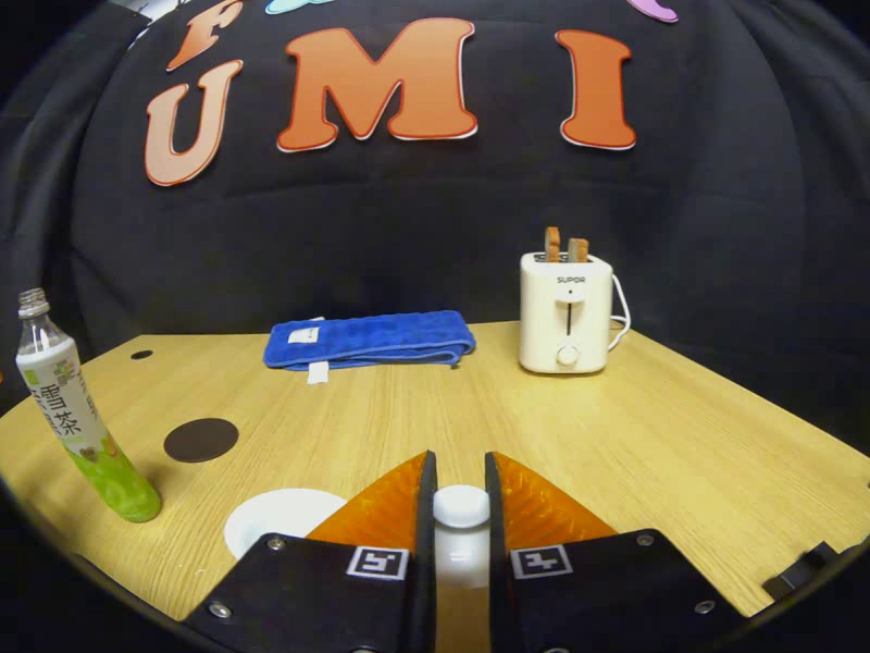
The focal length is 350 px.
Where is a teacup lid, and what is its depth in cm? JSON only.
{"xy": [461, 516], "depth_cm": 9.9}
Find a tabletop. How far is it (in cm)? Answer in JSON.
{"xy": [680, 447], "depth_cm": 25.2}
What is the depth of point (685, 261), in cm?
63.6
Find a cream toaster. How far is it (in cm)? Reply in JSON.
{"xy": [566, 315], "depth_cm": 44.1}
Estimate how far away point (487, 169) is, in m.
0.619
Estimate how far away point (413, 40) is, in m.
0.502
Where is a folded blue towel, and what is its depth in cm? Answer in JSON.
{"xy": [372, 340], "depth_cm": 60.1}
